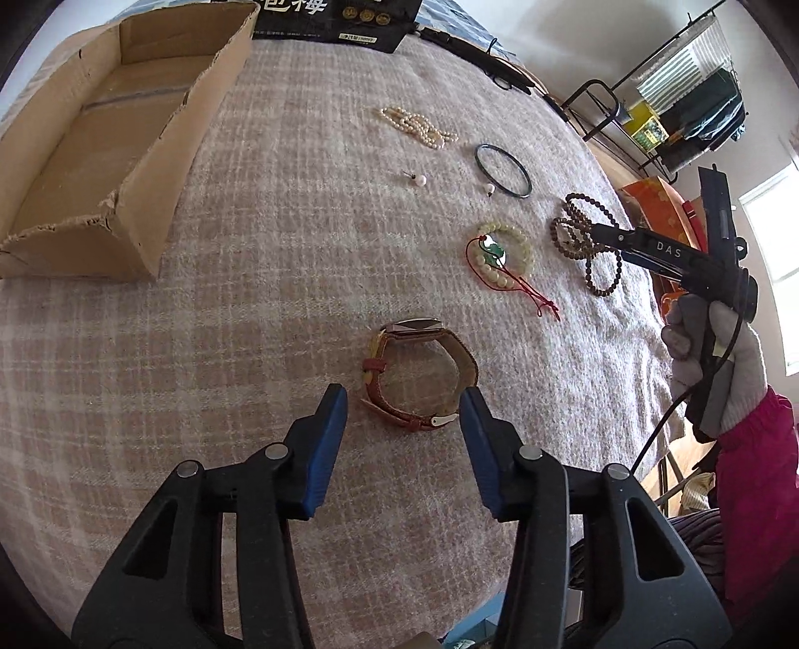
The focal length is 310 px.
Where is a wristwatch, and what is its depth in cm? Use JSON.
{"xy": [423, 330], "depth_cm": 15.3}
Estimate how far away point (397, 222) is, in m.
0.193
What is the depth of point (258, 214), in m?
0.156
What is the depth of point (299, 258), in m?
0.159
